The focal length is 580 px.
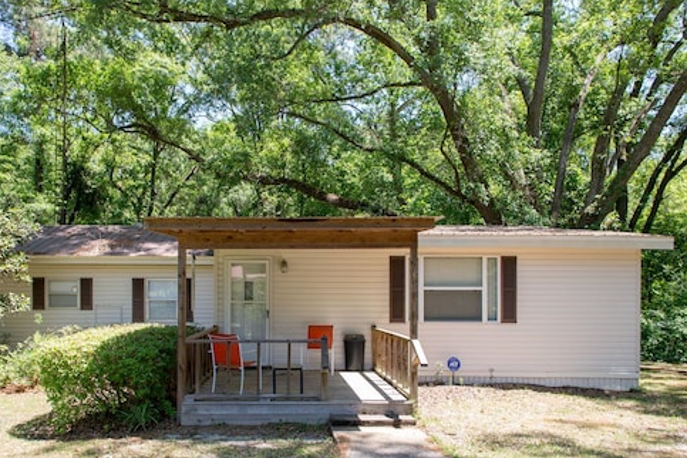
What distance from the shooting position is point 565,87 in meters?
18.0

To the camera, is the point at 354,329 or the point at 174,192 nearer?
the point at 354,329

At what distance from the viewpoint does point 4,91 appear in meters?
19.1

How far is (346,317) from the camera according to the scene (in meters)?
10.5

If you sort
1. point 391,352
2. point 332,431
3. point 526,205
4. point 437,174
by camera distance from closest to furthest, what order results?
point 332,431 → point 391,352 → point 526,205 → point 437,174

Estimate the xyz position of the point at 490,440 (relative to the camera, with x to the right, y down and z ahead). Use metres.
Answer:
(1.73, 2.50, 6.74)

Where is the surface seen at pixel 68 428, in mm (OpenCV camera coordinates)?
(-3435, 2499, 6985)

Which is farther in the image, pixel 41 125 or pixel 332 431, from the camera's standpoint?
pixel 41 125

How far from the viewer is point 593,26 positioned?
16.7 metres

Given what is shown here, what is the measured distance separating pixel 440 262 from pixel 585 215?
810 cm

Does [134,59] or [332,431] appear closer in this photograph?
[332,431]

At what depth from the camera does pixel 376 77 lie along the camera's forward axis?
58.8 feet

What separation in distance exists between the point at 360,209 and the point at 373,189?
89 cm

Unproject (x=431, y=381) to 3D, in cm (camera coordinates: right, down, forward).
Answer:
(158, 275, 1027)

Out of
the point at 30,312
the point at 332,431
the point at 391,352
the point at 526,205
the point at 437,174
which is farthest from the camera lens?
the point at 437,174

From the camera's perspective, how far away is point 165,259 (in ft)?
39.4

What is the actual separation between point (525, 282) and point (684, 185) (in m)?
18.7

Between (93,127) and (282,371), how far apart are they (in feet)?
50.8

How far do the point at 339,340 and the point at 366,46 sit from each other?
10975mm

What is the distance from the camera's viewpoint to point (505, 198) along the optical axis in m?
16.9

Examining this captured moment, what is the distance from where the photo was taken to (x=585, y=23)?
55.4 feet

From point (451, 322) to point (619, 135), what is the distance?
10.4 m

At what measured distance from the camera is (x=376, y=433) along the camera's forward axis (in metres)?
6.93
